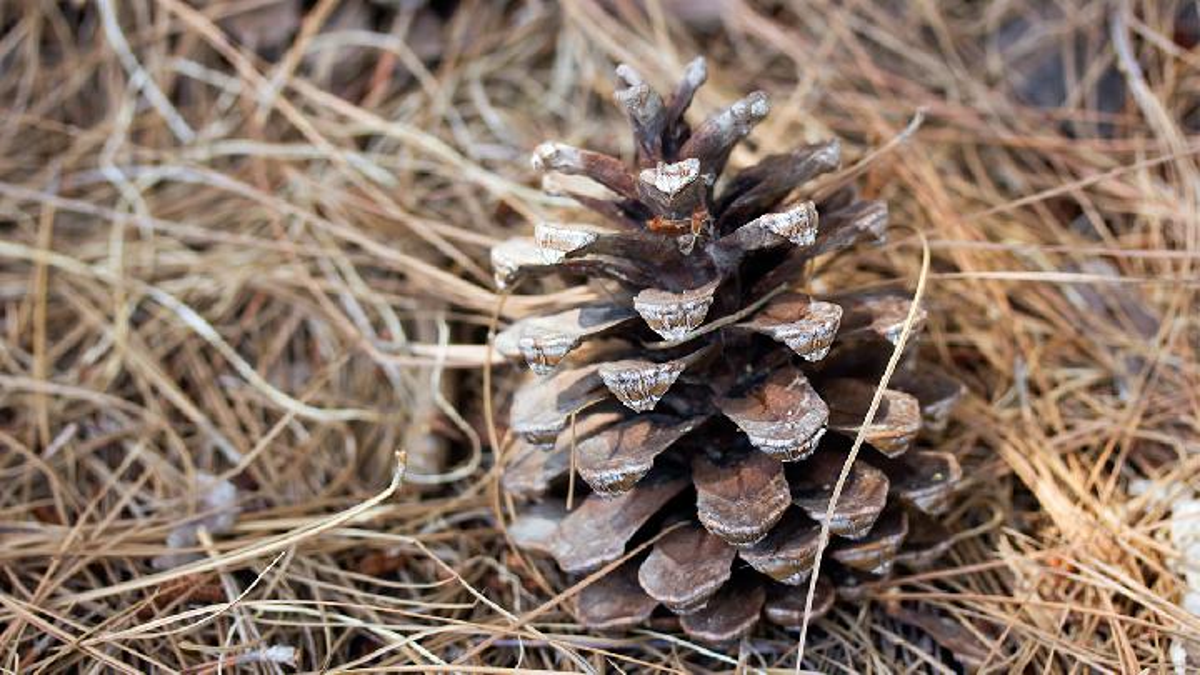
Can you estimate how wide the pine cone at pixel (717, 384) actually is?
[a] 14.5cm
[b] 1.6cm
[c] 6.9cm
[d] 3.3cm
c
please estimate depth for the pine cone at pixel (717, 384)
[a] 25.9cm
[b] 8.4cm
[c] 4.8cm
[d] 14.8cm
a
